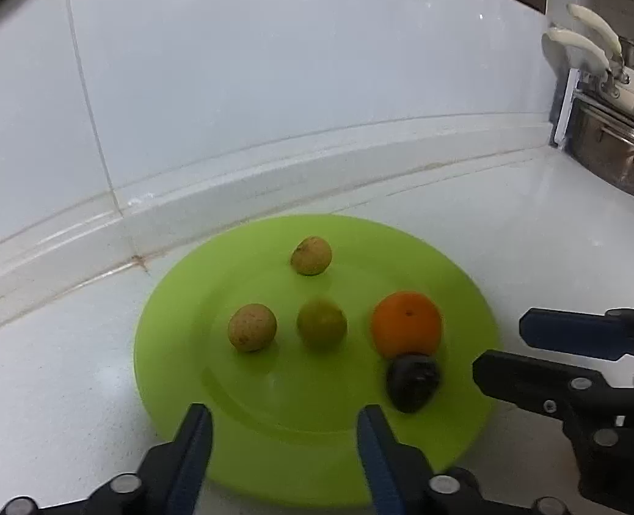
How far into the scene is the surface at [515, 141], counting from the camera? Answer in a sentence.
Answer:
From the lens, the surface at [515, 141] is about 52.0 cm away.
Depth reading at the green plate at [466, 294]? Answer in a sentence.
Answer:
Along the camera's viewing axis, the green plate at [466, 294] is 23.6 cm out.
What's the length of the vector from the green plate at [466, 294] to the lime at [321, 322]? Answer in a sentence.
Answer:
The segment joining the green plate at [466, 294] and the lime at [321, 322] has a length of 10.3 cm.
I'm trying to tell which is farther from the camera, the surface at [173, 254] or the desk at [57, 393]. Answer in a sentence.
Answer:
From the camera's viewpoint, the farther of the surface at [173, 254] and the desk at [57, 393] is the surface at [173, 254].
How far is the surface at [309, 227] from where the picture was taken? Answer in a sentence.
Answer:
The scene depth at the surface at [309, 227] is 29.0 cm.
camera-to-lime at [321, 322] minus camera-to-surface at [181, 400]? Answer in a sentence.
Answer:
In this image, the lime at [321, 322] is behind the surface at [181, 400] by roughly 3.6 cm.
